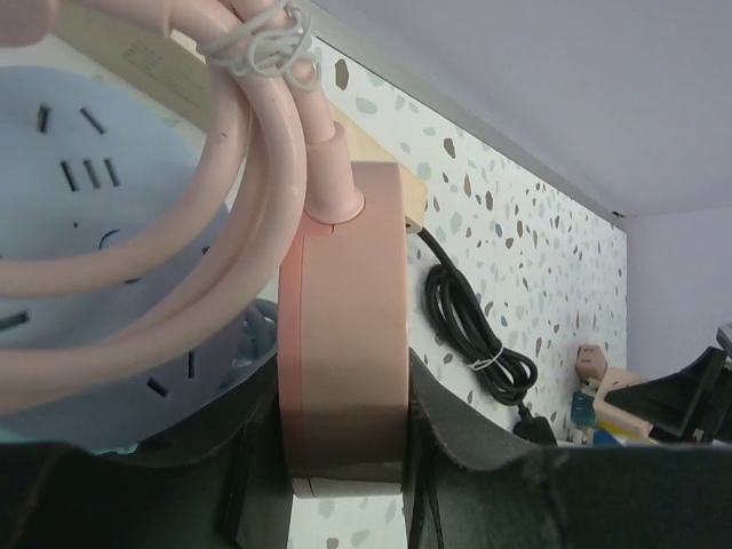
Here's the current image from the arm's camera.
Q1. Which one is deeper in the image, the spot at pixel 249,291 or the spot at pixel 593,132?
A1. spot at pixel 593,132

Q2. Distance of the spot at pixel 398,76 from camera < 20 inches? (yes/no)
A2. Yes

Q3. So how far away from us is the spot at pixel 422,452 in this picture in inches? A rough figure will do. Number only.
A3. 3

